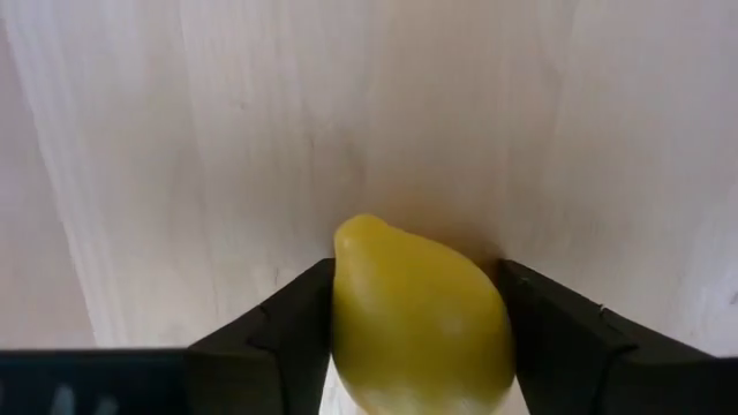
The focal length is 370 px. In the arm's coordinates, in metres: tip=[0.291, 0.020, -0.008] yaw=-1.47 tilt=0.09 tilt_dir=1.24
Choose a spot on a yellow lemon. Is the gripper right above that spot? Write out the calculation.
Yellow lemon: pixel (421, 317)
Spot straight below the gripper: (406, 276)
Gap right in the picture ≈ 0.003 m
Gap up in the picture ≈ 0.006 m, after correcting for the viewing angle (in raw pixels, the point is below the landing spot)
Picture right, in the arm's axes = (cos(yaw), sin(yaw)) = (cos(-1.47), sin(-1.47)) = (0.101, -0.995)
Picture up, in the arm's axes = (-sin(yaw), cos(yaw)) = (0.995, 0.101)
Move = gap right × picture right + gap up × picture up = 0.003 × (0.101, -0.995) + 0.006 × (0.995, 0.101) = (0.006, -0.002) m
Target = tip + move = (0.291, 0.020) + (0.006, -0.002) = (0.297, 0.018) m
Distance to move = √(0.006² + (-0.002)²) = 0.006 m
Lined up (within 0.02 m)? 0.006 < 0.02, so yes
